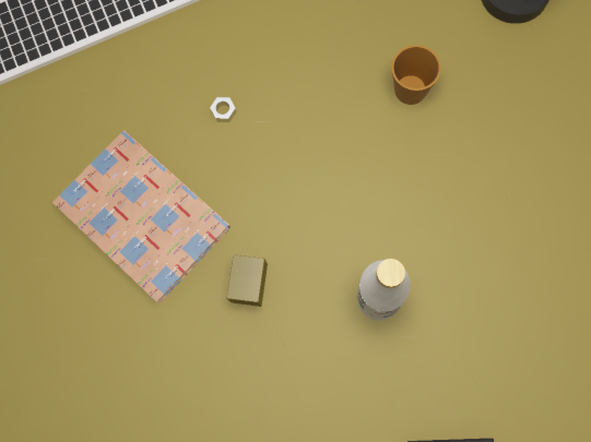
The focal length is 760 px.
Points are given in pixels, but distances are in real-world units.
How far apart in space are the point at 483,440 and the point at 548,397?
0.106 m

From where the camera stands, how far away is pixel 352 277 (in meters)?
1.058

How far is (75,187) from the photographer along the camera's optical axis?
1087 mm

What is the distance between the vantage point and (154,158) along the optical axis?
3.578 feet

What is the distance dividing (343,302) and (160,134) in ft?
1.195

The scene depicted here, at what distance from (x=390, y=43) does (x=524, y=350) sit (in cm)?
48.1

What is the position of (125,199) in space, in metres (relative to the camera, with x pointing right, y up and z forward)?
(-0.242, 0.031, 1.079)

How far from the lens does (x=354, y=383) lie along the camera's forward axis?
3.366ft

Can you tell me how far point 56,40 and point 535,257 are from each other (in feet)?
2.520

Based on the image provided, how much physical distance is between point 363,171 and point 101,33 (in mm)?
449

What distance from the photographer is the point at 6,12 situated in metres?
1.157

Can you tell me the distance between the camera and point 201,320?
1.055 m

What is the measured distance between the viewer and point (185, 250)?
3.473 feet

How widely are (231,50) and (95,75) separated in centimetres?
20.8

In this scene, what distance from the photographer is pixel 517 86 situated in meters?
1.108

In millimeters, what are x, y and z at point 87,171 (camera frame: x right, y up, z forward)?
(-298, 71, 1091)

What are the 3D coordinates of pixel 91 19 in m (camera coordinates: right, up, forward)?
(-0.310, 0.307, 1.147)

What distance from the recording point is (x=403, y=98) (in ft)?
3.570
